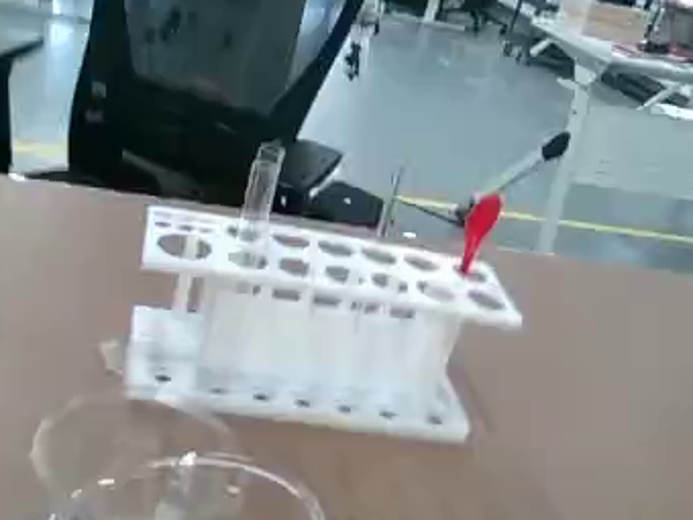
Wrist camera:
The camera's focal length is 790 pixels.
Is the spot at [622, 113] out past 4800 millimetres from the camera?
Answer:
No
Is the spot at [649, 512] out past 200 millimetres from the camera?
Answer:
Yes
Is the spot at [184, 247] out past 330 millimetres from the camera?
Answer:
Yes
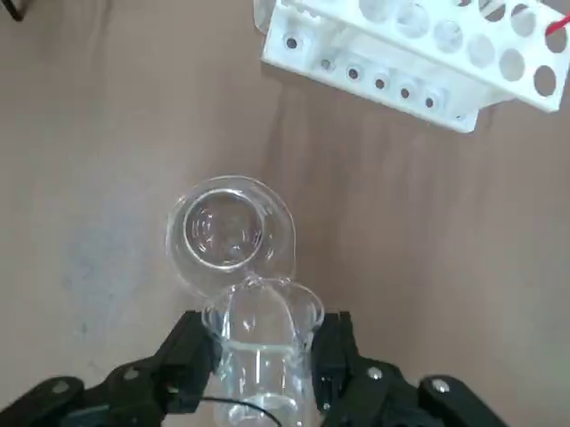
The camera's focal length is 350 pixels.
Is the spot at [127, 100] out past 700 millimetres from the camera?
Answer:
No
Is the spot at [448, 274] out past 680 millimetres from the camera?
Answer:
No
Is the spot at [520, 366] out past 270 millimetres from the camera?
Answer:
Yes
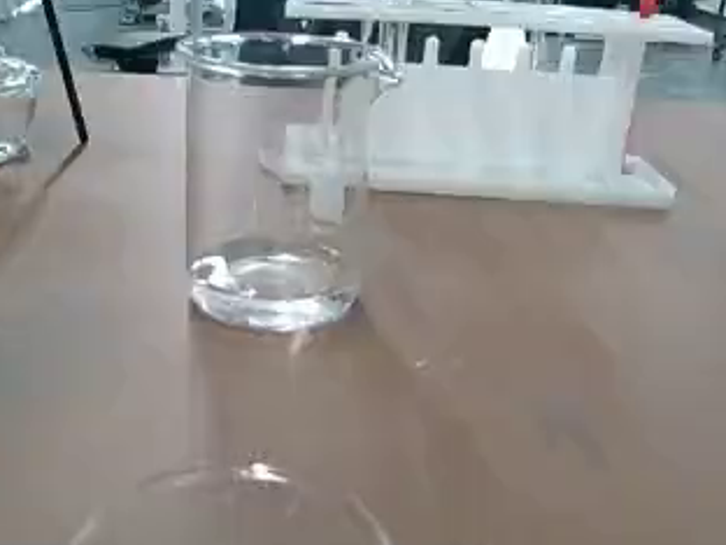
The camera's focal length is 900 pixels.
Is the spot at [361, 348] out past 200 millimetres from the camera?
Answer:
Yes
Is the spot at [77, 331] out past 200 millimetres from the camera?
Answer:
Yes
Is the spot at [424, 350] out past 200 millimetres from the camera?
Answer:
Yes
